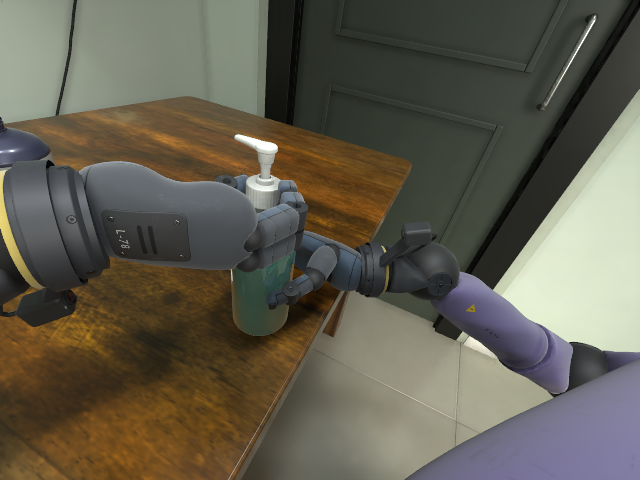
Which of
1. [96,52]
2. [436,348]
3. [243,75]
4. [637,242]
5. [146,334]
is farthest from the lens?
[436,348]

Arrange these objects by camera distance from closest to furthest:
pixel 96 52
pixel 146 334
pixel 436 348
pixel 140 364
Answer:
pixel 140 364 → pixel 146 334 → pixel 96 52 → pixel 436 348

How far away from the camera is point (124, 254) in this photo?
16.2 cm

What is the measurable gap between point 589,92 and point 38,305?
1.10 metres

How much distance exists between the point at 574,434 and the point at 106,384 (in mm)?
328

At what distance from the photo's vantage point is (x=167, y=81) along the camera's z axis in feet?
3.37

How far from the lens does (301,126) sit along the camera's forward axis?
45.24 inches

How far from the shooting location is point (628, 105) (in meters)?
0.72

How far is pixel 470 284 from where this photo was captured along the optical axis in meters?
0.35

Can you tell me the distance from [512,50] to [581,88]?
20.0 centimetres

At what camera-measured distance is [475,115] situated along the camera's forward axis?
2.934 ft

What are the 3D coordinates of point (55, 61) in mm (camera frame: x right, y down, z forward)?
(-666, -450, 732)

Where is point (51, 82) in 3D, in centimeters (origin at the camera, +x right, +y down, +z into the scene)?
(-68.3, -40.1, 74.0)

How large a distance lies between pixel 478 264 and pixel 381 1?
0.92m

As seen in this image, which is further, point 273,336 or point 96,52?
point 96,52

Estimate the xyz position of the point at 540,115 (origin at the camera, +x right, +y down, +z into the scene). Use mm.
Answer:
(630, -355, 830)

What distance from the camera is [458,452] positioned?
0.09 meters

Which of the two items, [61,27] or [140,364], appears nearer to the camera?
[140,364]

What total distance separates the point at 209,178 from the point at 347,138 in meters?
0.65

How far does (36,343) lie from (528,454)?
0.39m

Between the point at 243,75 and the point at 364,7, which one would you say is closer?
the point at 364,7

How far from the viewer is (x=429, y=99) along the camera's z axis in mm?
924

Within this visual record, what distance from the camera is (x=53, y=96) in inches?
29.69
